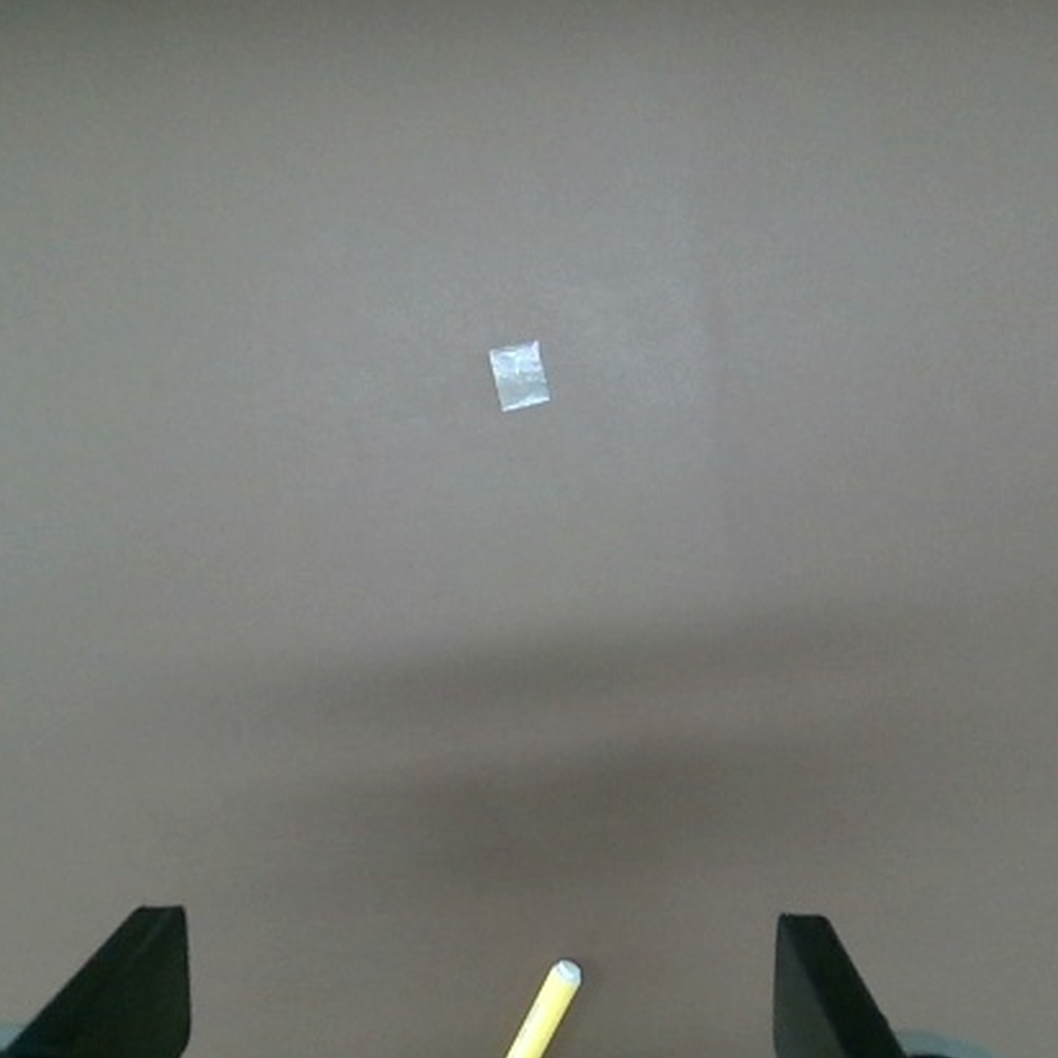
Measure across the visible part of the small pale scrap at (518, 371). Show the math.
Physical size ≈ 3.1 cm
Endpoints: (512, 344), (527, 406)
Apparent size = √((527 − 512)² + (406 − 344)²) = 64 px
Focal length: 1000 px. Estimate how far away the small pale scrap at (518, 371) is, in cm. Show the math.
Distance from the camera = focal length × physical size / apparent size = 1000 × 3.1 / 64 = 48.4 cm
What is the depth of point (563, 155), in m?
0.472
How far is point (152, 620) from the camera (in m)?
0.497
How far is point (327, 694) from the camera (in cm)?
49.8
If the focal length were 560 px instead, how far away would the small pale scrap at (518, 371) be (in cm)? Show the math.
Distance from the camera = focal length × physical size / apparent size = 560 × 3.1 / 64 = 27.1 cm
